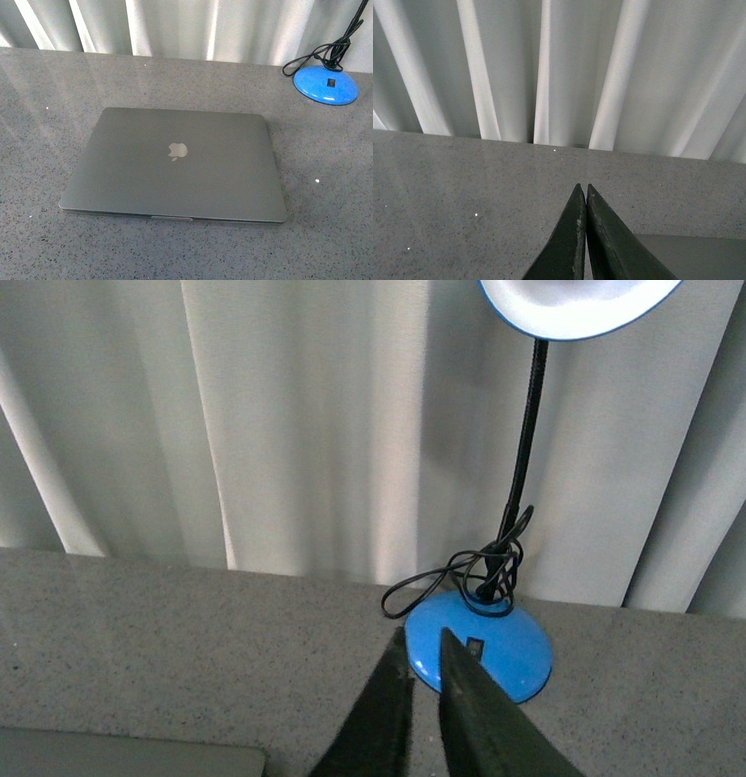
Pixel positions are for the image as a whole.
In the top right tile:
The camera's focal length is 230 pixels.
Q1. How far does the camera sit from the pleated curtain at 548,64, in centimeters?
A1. about 41.3 centimeters

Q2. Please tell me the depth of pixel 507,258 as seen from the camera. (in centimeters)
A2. about 32.2 centimeters

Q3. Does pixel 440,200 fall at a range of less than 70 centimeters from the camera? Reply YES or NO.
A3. YES

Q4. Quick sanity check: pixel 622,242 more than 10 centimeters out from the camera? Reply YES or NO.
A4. NO

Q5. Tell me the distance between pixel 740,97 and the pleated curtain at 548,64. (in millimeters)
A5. about 383 millimeters

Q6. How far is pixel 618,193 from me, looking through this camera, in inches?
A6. about 17.2 inches

